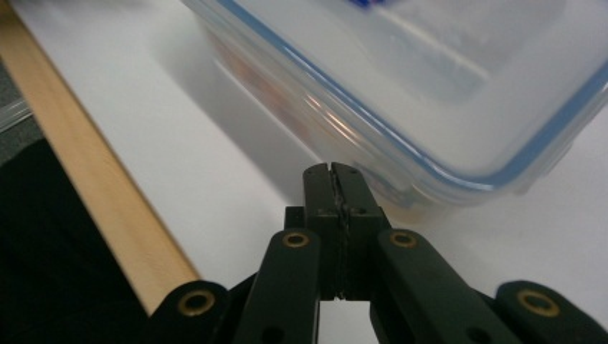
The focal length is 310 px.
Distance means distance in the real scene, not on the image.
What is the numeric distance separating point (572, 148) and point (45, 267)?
381mm

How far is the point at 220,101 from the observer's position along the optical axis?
20.1 cm

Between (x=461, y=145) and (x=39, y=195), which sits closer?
(x=461, y=145)

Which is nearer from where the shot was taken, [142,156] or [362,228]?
[362,228]

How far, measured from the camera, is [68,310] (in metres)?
0.24

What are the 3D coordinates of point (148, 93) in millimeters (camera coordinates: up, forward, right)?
(52, 207, -103)

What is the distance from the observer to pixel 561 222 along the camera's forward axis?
154 mm

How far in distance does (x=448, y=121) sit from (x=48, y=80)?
0.879ft

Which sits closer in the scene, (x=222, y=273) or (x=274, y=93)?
(x=222, y=273)

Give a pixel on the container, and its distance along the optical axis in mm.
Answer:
(432, 93), 192 mm

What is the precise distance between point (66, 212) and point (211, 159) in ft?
0.60

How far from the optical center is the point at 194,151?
18.5 centimetres

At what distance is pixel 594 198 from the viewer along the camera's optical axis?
0.16m

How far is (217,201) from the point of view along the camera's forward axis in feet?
0.56

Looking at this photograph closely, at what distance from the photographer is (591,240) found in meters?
0.15

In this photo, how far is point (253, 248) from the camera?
0.16m

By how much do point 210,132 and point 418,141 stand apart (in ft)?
0.40

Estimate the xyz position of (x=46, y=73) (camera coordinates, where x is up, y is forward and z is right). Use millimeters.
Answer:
(70, 220, -183)
